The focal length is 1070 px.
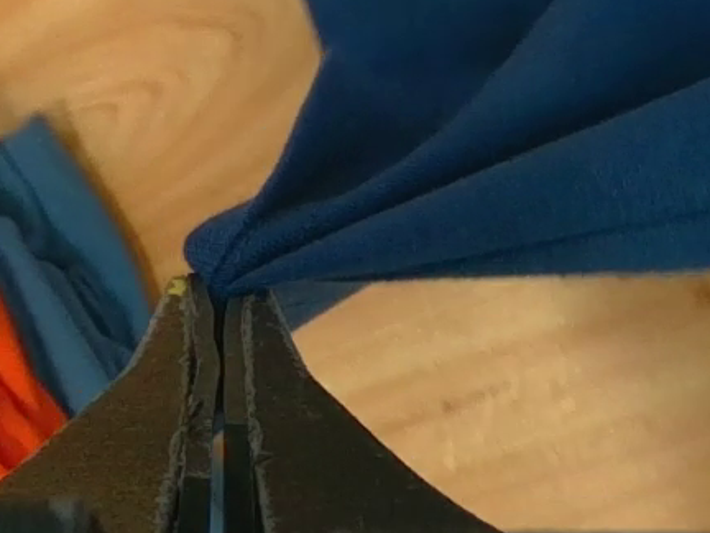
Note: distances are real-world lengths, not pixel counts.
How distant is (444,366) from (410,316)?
17 mm

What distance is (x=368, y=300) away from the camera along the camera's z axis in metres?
0.32

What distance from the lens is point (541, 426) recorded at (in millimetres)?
305

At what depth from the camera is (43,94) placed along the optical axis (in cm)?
35.0

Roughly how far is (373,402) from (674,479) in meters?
0.08

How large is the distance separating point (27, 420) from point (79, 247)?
58 millimetres

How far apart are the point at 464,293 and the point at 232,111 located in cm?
9.0

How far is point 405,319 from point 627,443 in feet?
0.22

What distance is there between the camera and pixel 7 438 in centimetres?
30.1

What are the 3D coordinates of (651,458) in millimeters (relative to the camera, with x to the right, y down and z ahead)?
(77, 50, 296)

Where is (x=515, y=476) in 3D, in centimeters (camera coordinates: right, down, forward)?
(4.3, 5.8, 30.9)

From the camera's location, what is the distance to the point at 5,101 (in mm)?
356

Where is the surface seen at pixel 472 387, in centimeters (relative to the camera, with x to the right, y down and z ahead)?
(3.2, 3.3, 31.0)

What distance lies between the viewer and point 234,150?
0.33 m

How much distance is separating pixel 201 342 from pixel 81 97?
0.25m

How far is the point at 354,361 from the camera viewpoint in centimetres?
32.2

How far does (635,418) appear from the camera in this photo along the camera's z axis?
0.971 ft

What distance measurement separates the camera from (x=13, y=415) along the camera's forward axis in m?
0.30
